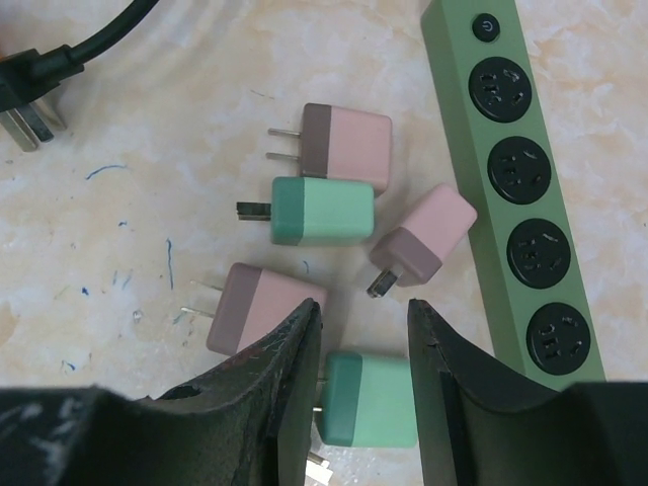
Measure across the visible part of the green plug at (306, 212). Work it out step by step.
Real span ≈ 6.4 cm
Opposite edges: (239, 212), (373, 212)
Apparent span = 373 − 239 = 134 px
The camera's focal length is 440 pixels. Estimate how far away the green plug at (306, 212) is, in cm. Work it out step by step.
Distance = focal length × real span / apparent span = 440 × 6.4 / 134 = 21.0 cm
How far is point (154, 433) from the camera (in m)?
0.039
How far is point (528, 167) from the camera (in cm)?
23.2
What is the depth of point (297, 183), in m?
0.191
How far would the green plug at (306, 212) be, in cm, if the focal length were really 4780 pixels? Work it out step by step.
Distance = focal length × real span / apparent span = 4780 × 6.4 / 134 = 228.3 cm
